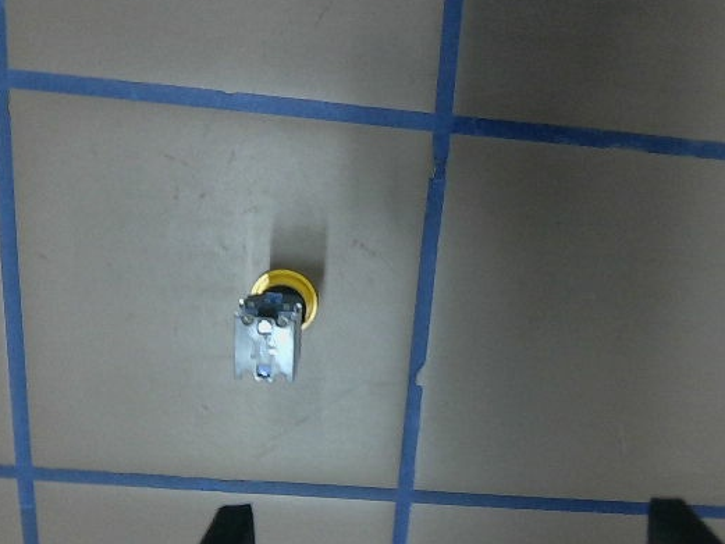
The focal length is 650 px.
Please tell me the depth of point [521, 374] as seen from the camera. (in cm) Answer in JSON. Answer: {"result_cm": 40.3}
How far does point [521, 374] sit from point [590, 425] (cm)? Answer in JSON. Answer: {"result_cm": 6.0}
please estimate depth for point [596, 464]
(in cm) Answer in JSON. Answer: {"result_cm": 41.9}
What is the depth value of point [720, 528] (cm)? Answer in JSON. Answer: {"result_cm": 43.2}
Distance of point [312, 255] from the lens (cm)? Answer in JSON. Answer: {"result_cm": 38.4}
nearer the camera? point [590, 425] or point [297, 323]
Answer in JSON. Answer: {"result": "point [297, 323]"}
